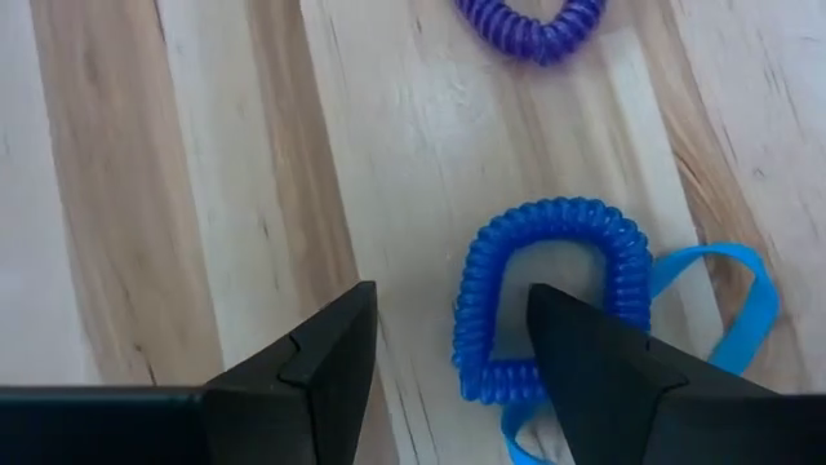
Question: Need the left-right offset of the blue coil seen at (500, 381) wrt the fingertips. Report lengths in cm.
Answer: About 1.0 cm right, I think.

